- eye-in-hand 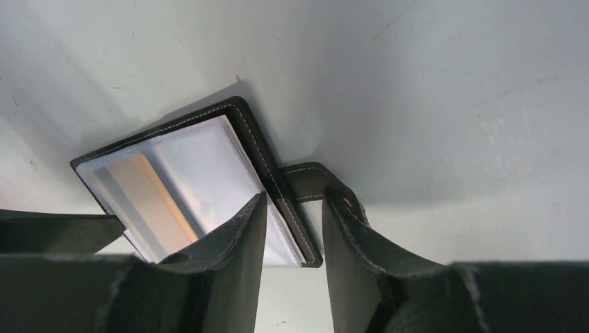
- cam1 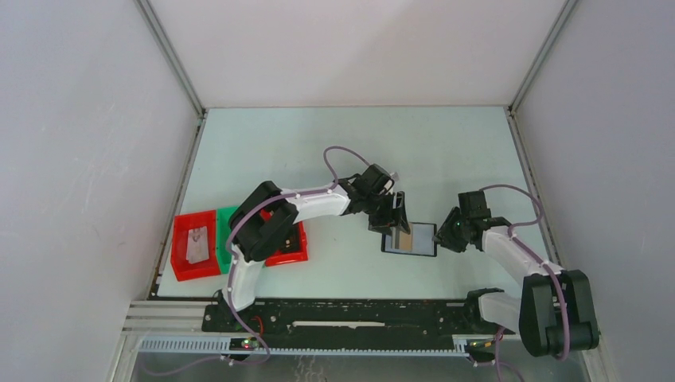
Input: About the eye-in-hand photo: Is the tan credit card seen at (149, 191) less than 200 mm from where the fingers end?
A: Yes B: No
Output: A
